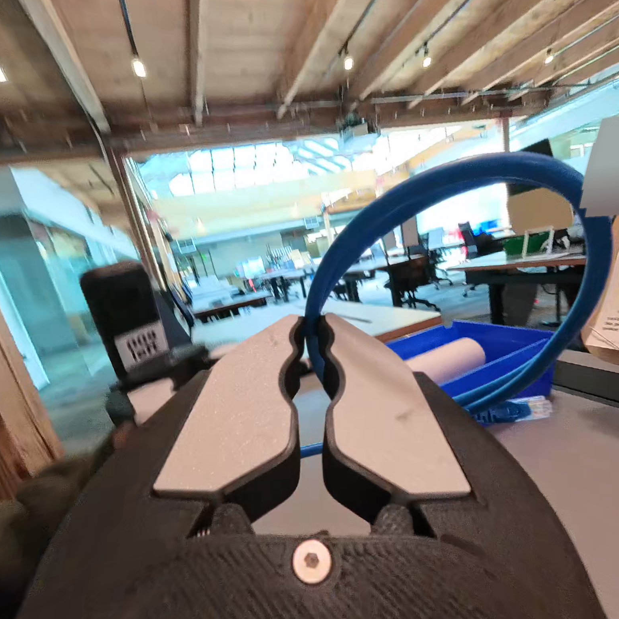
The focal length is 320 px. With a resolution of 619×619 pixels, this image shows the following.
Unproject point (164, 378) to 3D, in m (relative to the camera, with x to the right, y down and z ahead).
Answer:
(-0.106, 0.052, 0.233)

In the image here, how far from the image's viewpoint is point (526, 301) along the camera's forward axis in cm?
259.8

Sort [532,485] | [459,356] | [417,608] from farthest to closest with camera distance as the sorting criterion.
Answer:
[459,356] → [532,485] → [417,608]

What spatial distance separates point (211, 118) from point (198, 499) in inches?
234.49

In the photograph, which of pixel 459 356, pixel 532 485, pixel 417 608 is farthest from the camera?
pixel 459 356

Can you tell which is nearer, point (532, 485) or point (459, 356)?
point (532, 485)

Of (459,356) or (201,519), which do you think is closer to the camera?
(201,519)

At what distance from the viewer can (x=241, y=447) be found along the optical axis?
7.0 cm

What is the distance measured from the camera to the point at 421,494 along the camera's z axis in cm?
6.0

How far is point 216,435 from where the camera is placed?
73mm

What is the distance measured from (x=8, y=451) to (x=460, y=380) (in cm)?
81.2

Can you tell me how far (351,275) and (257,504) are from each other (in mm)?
3955

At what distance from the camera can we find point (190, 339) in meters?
1.66

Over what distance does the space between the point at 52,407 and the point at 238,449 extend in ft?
15.02

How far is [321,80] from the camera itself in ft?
16.78

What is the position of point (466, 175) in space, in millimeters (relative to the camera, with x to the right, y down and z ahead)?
(46, -38, 97)

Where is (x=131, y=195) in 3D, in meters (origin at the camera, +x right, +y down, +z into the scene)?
(-2.549, -1.599, 4.815)

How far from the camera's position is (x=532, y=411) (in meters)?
0.46

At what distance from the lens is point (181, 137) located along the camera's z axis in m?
4.98

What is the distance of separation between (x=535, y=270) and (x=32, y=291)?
19.437 ft

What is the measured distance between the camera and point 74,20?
3.21m

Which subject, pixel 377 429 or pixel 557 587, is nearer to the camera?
pixel 557 587

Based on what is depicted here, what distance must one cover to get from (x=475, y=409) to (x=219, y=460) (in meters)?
0.14
